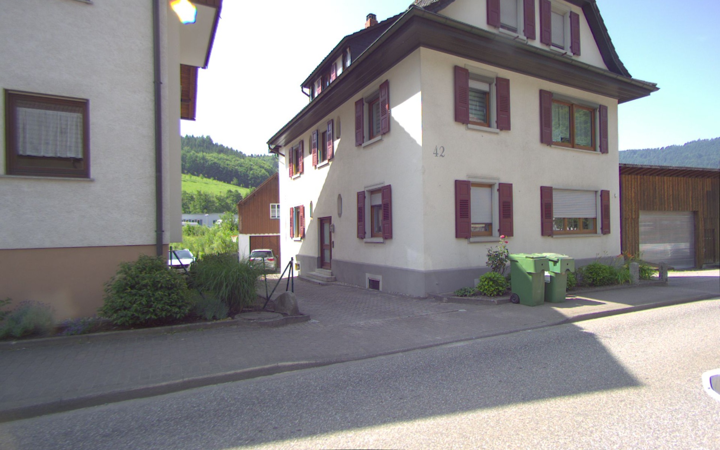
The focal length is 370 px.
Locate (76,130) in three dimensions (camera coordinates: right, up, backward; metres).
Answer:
(-4.71, 1.54, -6.08)

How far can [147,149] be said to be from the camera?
647 cm

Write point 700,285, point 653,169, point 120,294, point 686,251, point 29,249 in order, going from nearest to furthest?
1. point 120,294
2. point 29,249
3. point 700,285
4. point 653,169
5. point 686,251

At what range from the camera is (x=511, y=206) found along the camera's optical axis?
36.2 feet

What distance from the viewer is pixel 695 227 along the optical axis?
2871 cm

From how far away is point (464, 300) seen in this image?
330 inches

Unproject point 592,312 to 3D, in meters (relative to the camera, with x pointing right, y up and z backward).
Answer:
(4.70, -1.67, -7.56)

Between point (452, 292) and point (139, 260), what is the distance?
6505 mm

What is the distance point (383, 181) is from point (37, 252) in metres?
7.83

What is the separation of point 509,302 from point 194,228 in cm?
7478

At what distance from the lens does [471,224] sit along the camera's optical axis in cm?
1085

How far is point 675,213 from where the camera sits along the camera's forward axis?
28488mm

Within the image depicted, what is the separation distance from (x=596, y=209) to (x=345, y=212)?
890 centimetres

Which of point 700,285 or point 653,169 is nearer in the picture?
point 700,285

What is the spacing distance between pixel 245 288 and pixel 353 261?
632cm

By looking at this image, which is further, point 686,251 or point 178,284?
point 686,251

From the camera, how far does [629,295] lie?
902 centimetres

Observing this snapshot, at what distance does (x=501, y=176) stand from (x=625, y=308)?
14.7 ft

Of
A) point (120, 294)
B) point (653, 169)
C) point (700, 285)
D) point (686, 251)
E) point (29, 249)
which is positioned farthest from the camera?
point (686, 251)

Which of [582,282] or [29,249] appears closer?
[29,249]

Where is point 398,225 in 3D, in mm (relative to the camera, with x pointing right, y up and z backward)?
(997, 72, -10216)

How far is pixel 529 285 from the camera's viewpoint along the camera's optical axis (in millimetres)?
7972

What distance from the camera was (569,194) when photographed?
40.9 ft
